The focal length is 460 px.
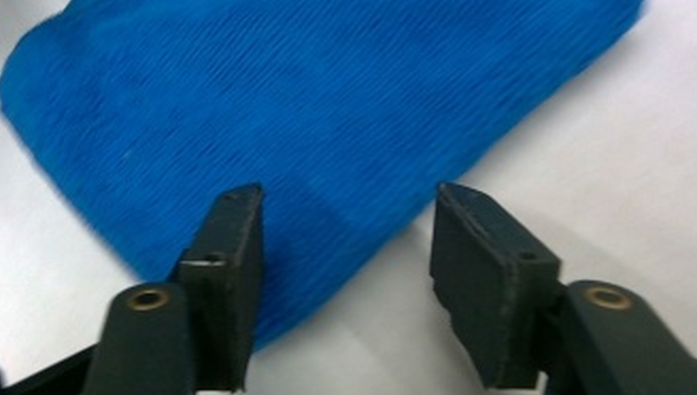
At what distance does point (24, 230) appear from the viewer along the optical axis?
0.469 feet

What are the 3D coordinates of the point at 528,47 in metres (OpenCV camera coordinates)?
(0.045, -0.038, 0.120)

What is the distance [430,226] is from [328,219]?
0.077 ft

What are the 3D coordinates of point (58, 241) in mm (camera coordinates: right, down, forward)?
(-93, 14, 140)

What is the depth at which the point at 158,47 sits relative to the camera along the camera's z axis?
0.155 m

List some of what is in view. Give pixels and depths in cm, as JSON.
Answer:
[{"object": "blue cloth", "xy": [328, 94], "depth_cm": 13.2}]

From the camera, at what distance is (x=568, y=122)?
0.138 meters

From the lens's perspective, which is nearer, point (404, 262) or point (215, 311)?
point (215, 311)

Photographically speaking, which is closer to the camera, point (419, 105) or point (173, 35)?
point (419, 105)

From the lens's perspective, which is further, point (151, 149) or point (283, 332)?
point (151, 149)

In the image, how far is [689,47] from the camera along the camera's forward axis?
145 mm

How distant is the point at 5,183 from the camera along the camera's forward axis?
0.502 feet

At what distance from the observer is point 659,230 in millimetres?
121

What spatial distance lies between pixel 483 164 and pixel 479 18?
0.042m

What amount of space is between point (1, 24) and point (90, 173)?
12.1 cm

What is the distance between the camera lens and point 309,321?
0.347ft

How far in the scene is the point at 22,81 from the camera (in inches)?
6.14

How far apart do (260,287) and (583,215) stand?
8.6cm
